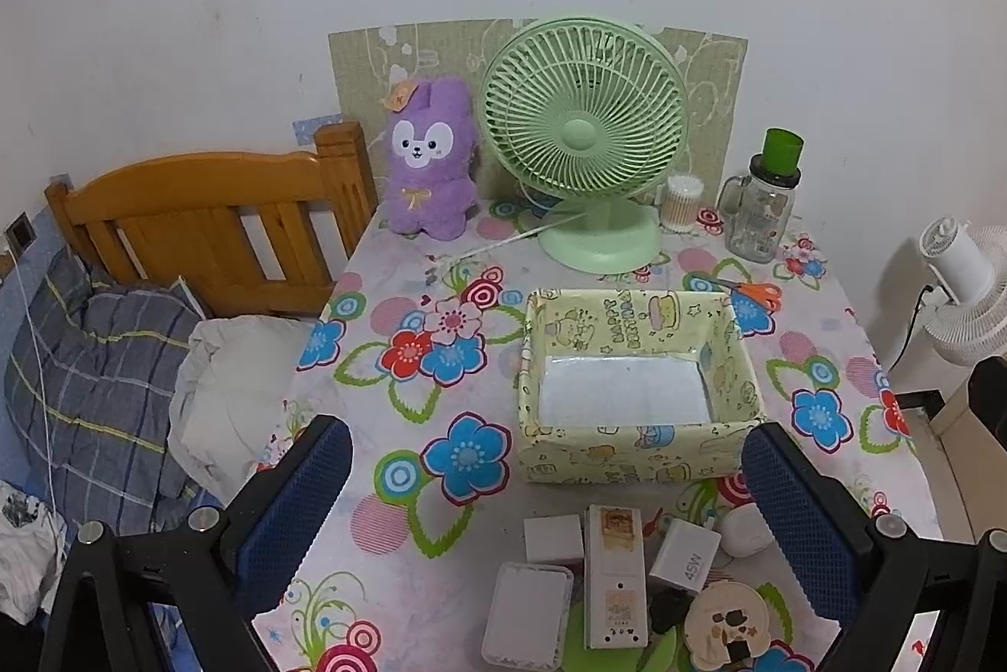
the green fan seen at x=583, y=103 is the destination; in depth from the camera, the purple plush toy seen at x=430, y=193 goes closer
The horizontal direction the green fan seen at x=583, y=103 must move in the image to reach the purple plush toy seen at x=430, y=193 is left.
